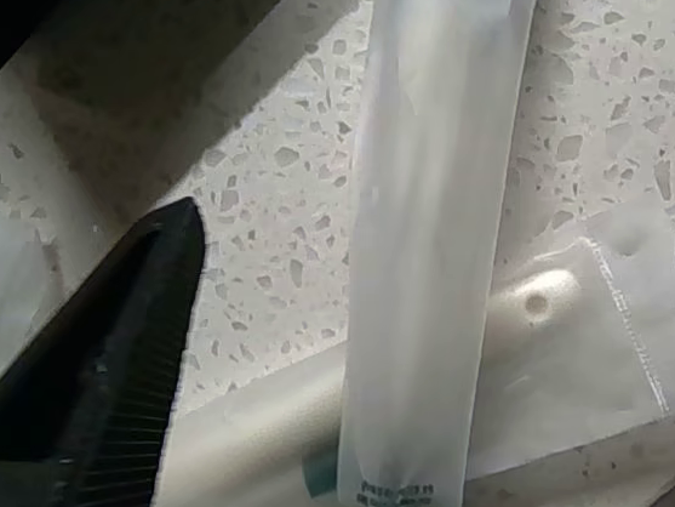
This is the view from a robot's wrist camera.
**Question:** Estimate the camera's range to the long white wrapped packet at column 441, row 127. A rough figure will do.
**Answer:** I'd estimate 14 centimeters.

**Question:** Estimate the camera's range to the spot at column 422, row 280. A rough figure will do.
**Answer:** I'd estimate 14 centimeters.

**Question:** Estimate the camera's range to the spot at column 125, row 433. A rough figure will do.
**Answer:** I'd estimate 9 centimeters.

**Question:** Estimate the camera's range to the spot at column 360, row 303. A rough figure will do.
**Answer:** I'd estimate 15 centimeters.

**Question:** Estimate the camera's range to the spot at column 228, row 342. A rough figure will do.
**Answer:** I'd estimate 18 centimeters.

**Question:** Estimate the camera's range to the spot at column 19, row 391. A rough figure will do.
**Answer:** I'd estimate 8 centimeters.

